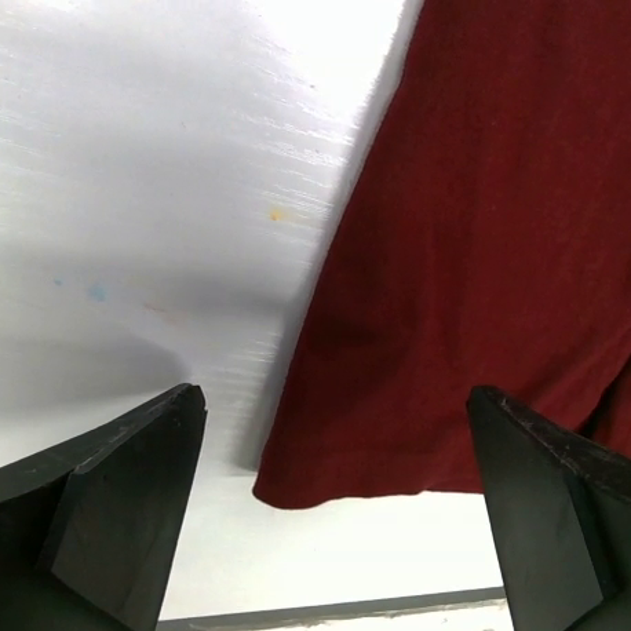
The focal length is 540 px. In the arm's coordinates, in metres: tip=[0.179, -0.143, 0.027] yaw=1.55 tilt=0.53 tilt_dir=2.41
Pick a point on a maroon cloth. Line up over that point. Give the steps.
Maroon cloth: pixel (565, 233)
Spot straight below the gripper: (319, 370)
Offset right in the image ≈ 0.081 m
Offset up in the image ≈ 0.034 m
Image right, in the arm's axes = (cos(yaw), sin(yaw)) = (cos(1.55), sin(1.55)) = (0.021, 1.000)
Image up, in the arm's axes = (-sin(yaw), cos(yaw)) = (-1.000, 0.021)
Move = offset right × image right + offset up × image up = 0.081 × (0.021, 1.000) + 0.034 × (-1.000, 0.021) = (-0.032, 0.082) m
Target = tip + move = (0.179, -0.143) + (-0.032, 0.082) = (0.147, -0.061) m
Length of the move = √((-0.032)² + 0.082²) = 0.088 m
Already lined up (within 0.02 m)? 0.088 ≥ 0.02, so no
